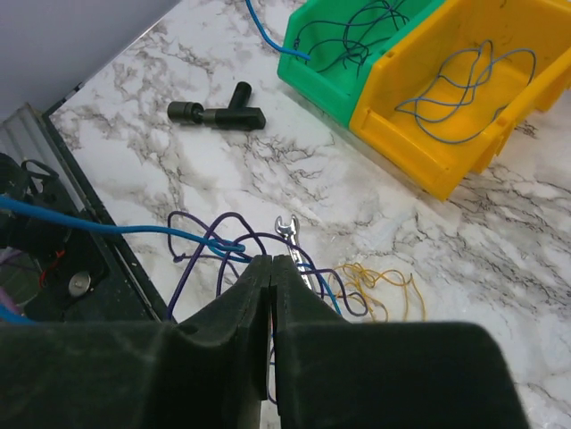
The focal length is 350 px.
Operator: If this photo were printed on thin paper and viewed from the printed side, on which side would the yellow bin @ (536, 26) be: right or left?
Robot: right
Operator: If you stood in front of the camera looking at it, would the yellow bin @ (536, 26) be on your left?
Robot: yes
